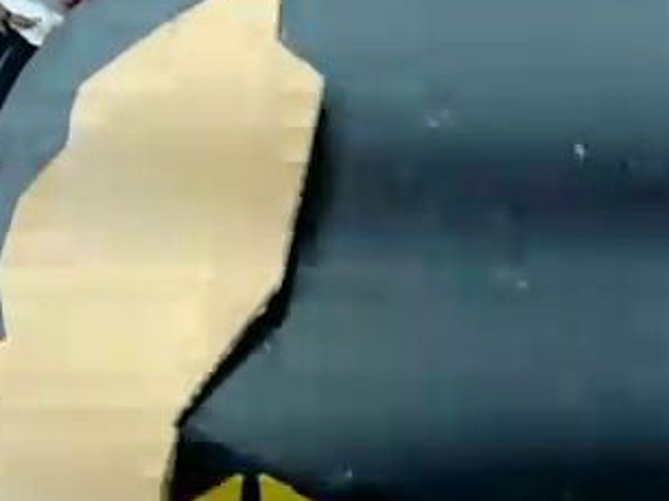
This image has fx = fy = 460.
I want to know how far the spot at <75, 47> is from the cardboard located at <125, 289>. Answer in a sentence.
The cardboard located at <125, 289> lies at a distance from the spot at <75, 47> of about 0.370 m.
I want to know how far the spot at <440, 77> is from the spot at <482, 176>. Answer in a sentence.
The spot at <482, 176> lies at a distance from the spot at <440, 77> of about 0.032 m.
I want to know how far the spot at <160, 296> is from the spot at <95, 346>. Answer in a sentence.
The spot at <95, 346> lies at a distance from the spot at <160, 296> of about 0.045 m.
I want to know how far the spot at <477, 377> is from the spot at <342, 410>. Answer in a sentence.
The spot at <342, 410> lies at a distance from the spot at <477, 377> of about 0.031 m.
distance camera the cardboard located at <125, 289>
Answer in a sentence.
From the lens, the cardboard located at <125, 289> is about 0.157 m away.
